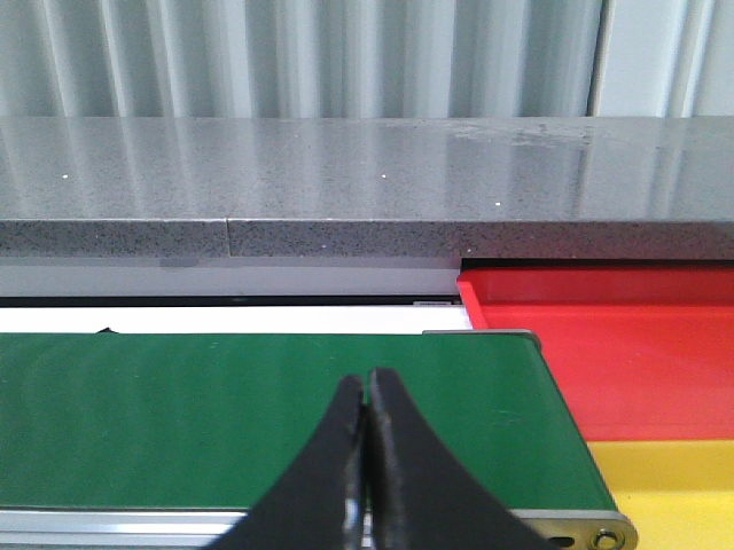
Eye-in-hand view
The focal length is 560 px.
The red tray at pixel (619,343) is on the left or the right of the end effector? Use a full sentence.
To line up with the red tray at pixel (619,343), the gripper must shift right.
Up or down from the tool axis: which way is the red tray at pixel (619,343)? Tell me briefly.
It's down in the gripper's frame.
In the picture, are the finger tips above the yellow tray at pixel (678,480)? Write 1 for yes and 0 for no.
1.
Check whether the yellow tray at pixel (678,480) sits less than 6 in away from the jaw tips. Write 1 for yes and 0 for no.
0
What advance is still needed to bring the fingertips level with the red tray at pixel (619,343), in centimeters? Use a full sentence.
Counting only the direction the gripper points, the red tray at pixel (619,343) is ahead of the jaw tips by 33.0 cm.
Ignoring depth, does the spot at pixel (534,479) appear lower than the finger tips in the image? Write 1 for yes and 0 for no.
1.
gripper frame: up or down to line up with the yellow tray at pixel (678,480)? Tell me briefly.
It's down in the gripper's frame.
